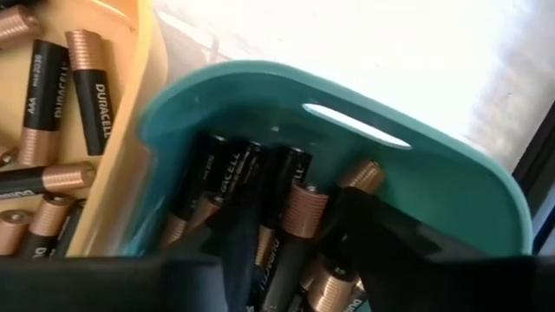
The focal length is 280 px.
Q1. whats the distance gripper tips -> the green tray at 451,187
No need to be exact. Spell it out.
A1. five centimetres

